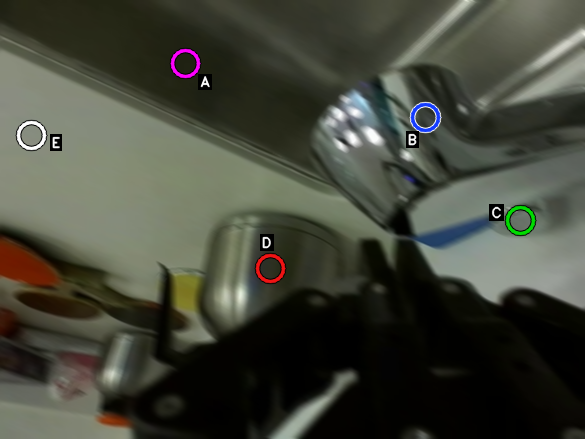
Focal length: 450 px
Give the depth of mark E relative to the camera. 416 mm
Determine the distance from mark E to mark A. 156 mm
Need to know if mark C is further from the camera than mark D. no
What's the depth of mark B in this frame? 136 mm
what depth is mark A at 408 mm
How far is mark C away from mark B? 246 mm
